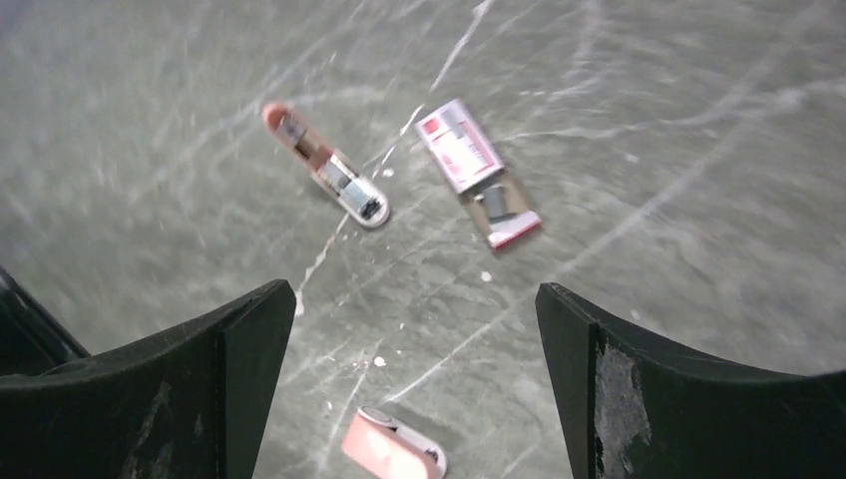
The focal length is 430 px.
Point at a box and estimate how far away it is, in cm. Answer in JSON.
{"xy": [486, 187], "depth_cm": 31.6}
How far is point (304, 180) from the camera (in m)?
0.35
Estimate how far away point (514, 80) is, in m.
0.34
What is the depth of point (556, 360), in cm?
12.6
